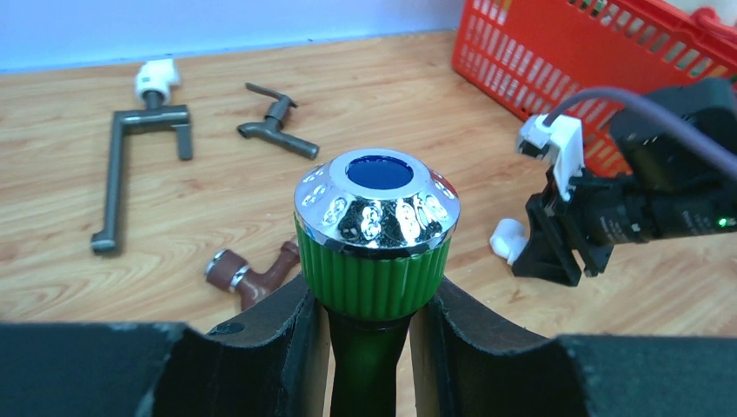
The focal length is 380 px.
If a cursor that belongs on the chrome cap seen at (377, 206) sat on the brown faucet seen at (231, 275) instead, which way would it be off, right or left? Left
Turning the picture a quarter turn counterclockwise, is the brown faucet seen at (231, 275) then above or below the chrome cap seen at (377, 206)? Below
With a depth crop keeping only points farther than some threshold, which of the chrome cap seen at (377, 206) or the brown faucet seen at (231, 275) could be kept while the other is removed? The brown faucet
